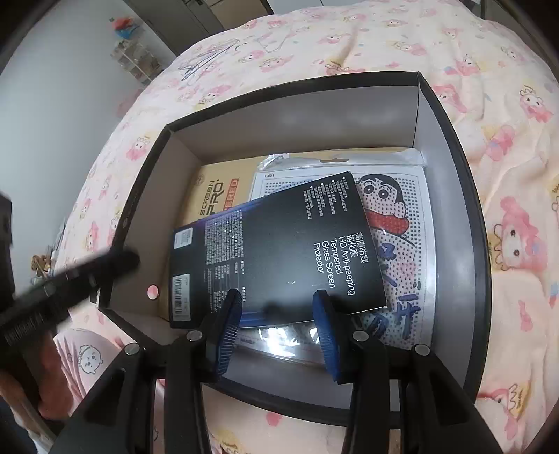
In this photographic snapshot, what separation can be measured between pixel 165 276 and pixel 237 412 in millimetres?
178

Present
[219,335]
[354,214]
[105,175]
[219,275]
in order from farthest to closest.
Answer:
1. [105,175]
2. [219,275]
3. [354,214]
4. [219,335]

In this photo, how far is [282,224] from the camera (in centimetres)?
16.1

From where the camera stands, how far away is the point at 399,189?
0.509 feet

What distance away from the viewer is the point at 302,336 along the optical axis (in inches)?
5.89

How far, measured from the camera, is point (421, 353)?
0.200ft

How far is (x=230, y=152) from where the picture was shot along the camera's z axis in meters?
0.263

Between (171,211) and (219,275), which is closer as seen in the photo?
(219,275)

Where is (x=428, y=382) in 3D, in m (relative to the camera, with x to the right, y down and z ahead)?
(0.051, 0.048, 0.047)

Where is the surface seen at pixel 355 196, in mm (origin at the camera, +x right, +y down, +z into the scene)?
(57, -32, 149)

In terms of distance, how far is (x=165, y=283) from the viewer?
233mm

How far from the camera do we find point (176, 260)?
0.195 meters

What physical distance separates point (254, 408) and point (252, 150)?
28.7 cm

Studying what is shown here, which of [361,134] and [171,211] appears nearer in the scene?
[361,134]

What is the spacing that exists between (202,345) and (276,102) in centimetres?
20.8

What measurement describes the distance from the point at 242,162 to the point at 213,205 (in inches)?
2.51

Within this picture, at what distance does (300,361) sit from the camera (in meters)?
0.144
